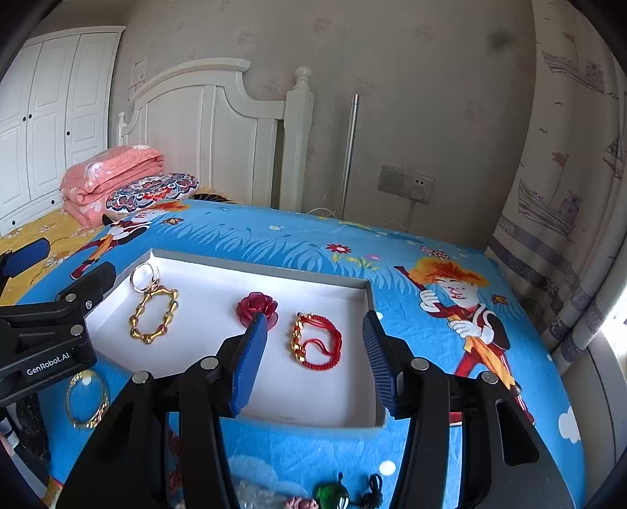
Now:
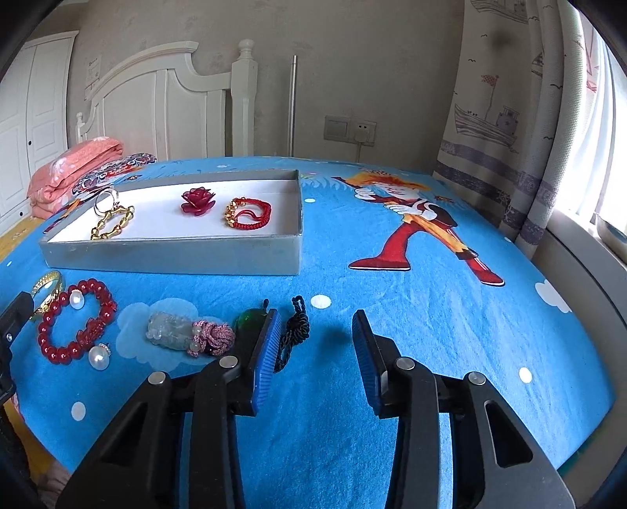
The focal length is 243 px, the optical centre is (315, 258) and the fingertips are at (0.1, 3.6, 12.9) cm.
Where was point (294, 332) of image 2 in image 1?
[370, 505]
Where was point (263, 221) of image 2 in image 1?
[334, 360]
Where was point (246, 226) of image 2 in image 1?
[315, 367]
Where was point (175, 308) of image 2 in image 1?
[253, 469]
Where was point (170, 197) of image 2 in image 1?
[221, 285]
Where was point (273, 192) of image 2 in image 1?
[340, 299]
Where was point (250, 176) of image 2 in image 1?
[317, 278]
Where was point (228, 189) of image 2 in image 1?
[289, 287]
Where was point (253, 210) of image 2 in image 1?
[322, 339]
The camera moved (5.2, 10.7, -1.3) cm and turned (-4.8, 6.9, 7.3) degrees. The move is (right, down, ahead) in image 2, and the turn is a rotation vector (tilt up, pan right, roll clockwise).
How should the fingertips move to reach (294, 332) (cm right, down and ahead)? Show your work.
Match in image 1: (370, 505)
Lens distortion: too large to triangulate
Depth by eye ≈ 12.2 cm
Right of the camera = (x - centre x) · depth / focal length = (294 - 315) · 12.2 / 243 = -1.1 cm
Down from the camera = (y - centre y) · depth / focal length = (332 - 258) · 12.2 / 243 = 3.7 cm
From the fingertips = (right, down, depth) - fingertips = (-1.1, 3.7, 12.2) - (0.1, 3.6, 12.9) = (-1.2, 0.1, -0.7) cm
Between the fingers? yes
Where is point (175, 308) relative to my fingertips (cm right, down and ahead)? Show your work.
Match in image 1: (253, 469)
Lens distortion: too large to triangulate
Depth by eye ≈ 13.5 cm
Right of the camera ≈ -9.0 cm
Down from the camera ≈ 3.2 cm
From the fingertips = (right, down, depth) - fingertips = (-9.0, 3.2, 13.5) - (0.1, 3.6, 12.9) = (-9.1, -0.4, 0.6) cm
Between the fingers? no
